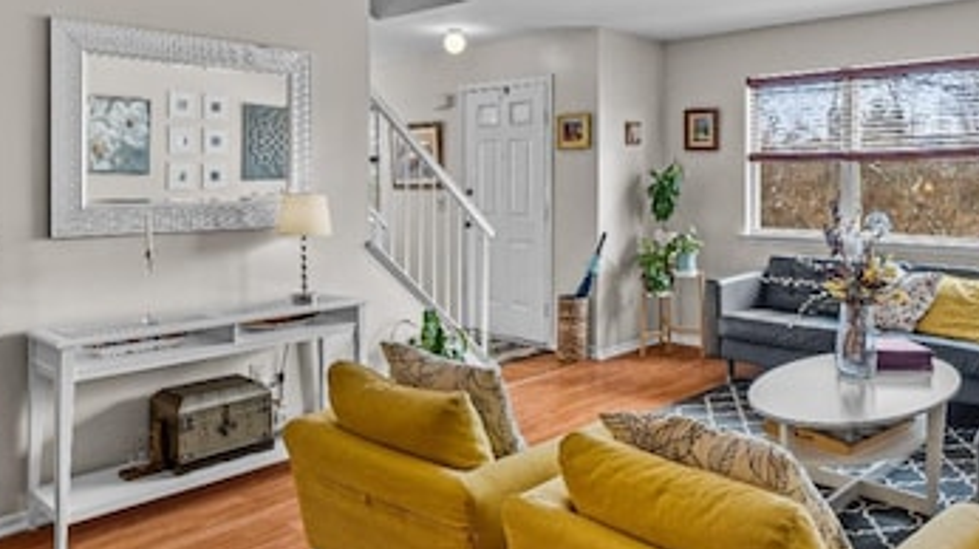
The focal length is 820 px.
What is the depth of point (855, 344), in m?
3.432
